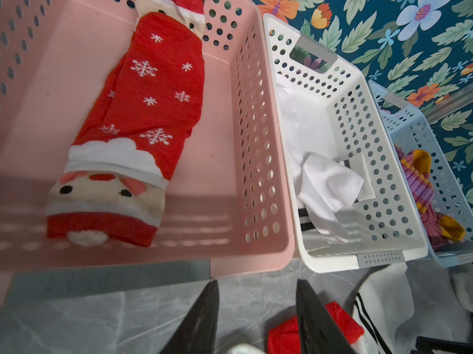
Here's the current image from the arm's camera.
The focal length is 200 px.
<question>sideways offset the red Santa sock located at [106, 199] vs gripper
(in mm)</question>
<answer>Left 115 mm</answer>
<question>The white basket located at [342, 129] is on the left or the right of the end effector?</question>
<answer>Right</answer>
<question>how much further does the gripper need to advance to be level with the white basket located at [342, 129]
(in mm)</question>
<answer>310 mm</answer>
